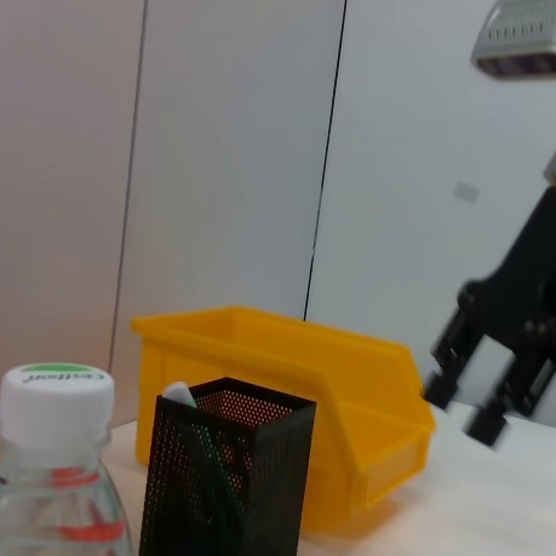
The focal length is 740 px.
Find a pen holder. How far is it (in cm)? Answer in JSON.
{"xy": [228, 462], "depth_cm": 41.4}
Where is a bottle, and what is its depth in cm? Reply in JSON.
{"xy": [47, 502], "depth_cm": 21.9}
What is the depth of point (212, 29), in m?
0.717
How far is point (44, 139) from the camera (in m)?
0.556
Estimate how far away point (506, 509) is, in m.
0.618
